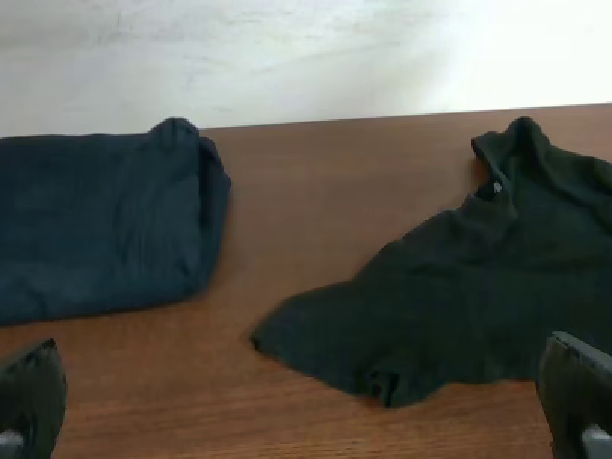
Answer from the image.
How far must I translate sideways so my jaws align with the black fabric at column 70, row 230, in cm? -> 17.8 centimeters to the left
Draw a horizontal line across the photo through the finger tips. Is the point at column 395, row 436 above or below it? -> below
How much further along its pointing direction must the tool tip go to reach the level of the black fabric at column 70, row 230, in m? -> approximately 0.247 meters
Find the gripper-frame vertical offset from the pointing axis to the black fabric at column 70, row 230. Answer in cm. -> 11.9 centimeters down
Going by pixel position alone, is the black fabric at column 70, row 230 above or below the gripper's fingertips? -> above
